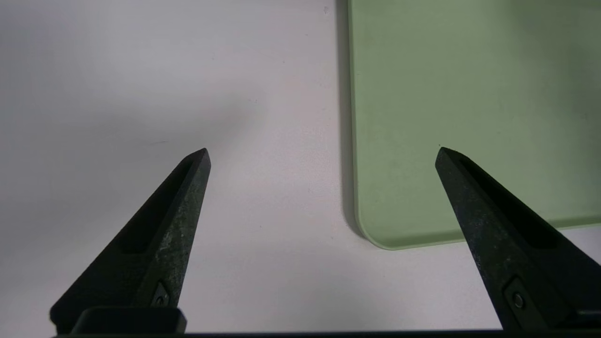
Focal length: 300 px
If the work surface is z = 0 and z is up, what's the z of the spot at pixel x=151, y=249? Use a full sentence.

The spot at pixel x=151, y=249 is 0.155m above the work surface.

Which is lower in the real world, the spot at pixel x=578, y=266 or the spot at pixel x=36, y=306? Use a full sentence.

Of the spot at pixel x=578, y=266 and the spot at pixel x=36, y=306, the spot at pixel x=36, y=306 is lower.

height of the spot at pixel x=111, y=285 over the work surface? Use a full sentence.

Relative to the work surface, the height of the spot at pixel x=111, y=285 is 0.162m.

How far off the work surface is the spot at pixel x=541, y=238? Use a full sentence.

Measured up from the work surface, the spot at pixel x=541, y=238 is at 0.174m.

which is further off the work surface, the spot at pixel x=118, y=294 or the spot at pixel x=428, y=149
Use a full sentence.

The one that's higher is the spot at pixel x=118, y=294.

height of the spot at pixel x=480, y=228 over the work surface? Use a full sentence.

Relative to the work surface, the height of the spot at pixel x=480, y=228 is 0.158m.

